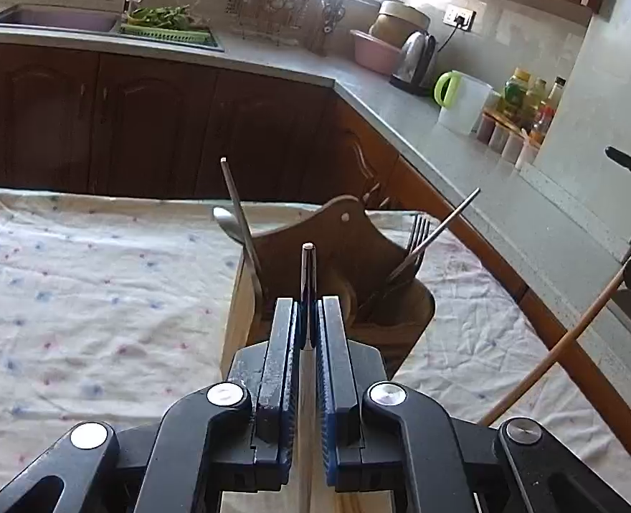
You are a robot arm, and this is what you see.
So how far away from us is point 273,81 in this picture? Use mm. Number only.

1241

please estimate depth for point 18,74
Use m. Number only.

0.968

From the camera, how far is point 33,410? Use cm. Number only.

28.9

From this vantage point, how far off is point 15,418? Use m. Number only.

0.276

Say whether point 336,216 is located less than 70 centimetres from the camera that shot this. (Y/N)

Y

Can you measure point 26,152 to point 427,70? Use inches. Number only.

53.3

